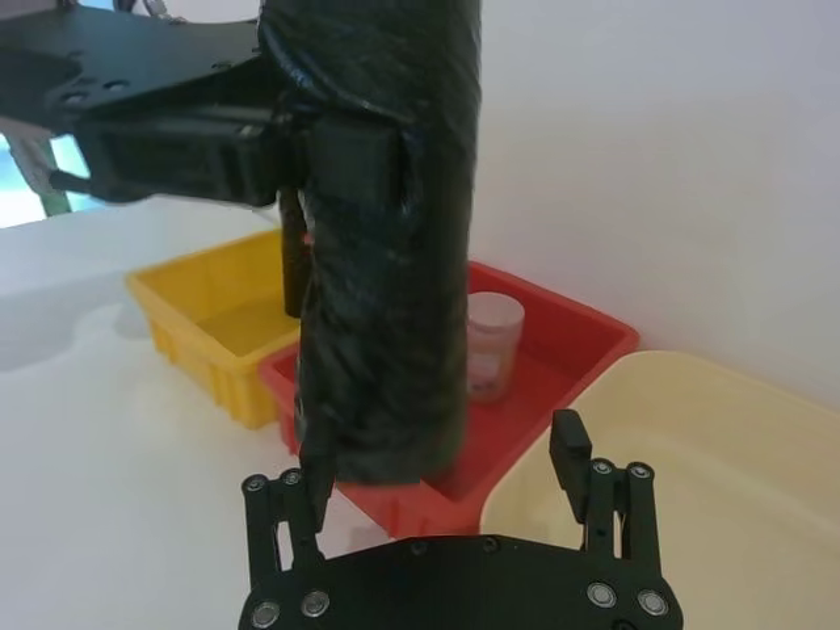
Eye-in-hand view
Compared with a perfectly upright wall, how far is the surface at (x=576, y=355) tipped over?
6 degrees
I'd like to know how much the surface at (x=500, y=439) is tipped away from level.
4 degrees
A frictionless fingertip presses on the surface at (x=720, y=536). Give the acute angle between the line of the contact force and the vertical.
3 degrees
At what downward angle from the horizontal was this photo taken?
38 degrees
